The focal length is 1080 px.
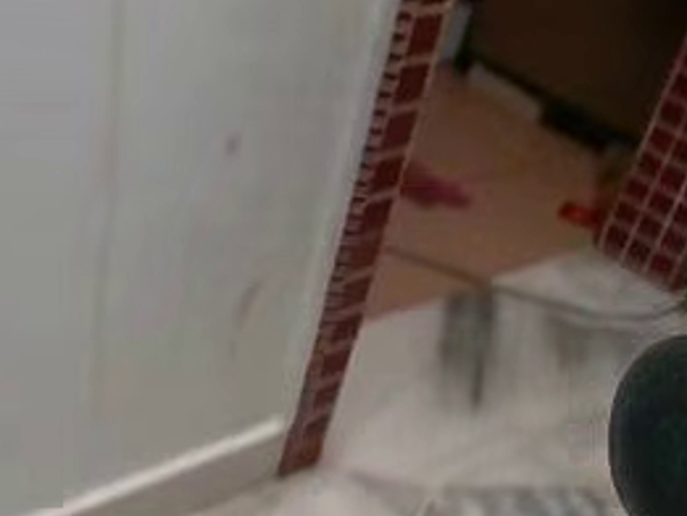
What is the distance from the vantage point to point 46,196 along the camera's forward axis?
0.836 meters

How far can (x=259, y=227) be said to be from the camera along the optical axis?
1030 mm

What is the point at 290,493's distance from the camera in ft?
4.099

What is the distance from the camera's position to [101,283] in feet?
3.026

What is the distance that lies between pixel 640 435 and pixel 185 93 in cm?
81.3

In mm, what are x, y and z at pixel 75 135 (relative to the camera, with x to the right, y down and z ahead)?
(-212, -97, 828)

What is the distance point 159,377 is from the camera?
3.414ft

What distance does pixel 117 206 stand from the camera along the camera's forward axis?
35.11 inches

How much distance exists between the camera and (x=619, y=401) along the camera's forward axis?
10.7cm

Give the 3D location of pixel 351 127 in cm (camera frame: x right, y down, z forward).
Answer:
(0.5, -12.7, 104.5)

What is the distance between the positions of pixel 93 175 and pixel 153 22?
0.434 feet

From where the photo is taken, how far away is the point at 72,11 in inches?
30.43

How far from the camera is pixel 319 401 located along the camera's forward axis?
1.229 metres

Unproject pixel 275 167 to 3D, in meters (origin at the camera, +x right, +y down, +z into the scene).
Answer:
(-0.066, -0.085, 1.002)
